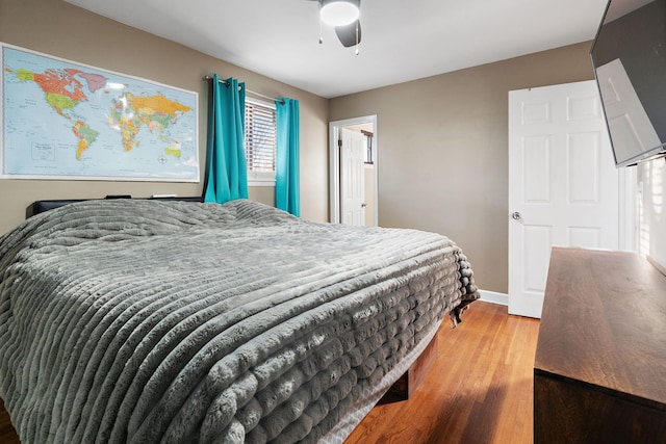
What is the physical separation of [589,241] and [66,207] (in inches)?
150

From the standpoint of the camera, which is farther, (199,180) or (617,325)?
(199,180)

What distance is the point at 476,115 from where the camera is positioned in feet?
11.6

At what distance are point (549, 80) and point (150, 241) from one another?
140 inches

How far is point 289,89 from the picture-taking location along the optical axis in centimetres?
405

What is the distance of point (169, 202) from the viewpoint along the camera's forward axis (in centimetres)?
243

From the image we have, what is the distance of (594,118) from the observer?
110 inches

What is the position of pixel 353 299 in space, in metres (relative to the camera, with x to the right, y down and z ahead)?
(0.06, 0.22, 0.94)

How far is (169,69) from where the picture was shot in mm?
2889

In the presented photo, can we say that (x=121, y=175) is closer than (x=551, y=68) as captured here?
Yes

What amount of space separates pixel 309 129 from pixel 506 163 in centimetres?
234

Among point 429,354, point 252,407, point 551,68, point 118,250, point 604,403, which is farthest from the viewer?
point 551,68

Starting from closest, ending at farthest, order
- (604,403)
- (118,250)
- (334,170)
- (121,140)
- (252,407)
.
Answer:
(604,403) → (252,407) → (118,250) → (121,140) → (334,170)

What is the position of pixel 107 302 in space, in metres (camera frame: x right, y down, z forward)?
(-0.57, 0.20, 0.85)

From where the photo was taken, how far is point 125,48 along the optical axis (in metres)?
2.61

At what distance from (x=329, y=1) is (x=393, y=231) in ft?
4.37

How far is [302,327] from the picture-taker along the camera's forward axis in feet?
2.46

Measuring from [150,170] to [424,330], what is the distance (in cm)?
248

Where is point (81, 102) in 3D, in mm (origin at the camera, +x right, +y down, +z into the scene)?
(-1771, -843, 2371)

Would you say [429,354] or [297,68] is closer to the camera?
[429,354]

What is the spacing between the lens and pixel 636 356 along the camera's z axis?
58cm

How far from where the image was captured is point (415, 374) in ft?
6.31

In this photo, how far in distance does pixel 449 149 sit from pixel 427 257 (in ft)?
8.39
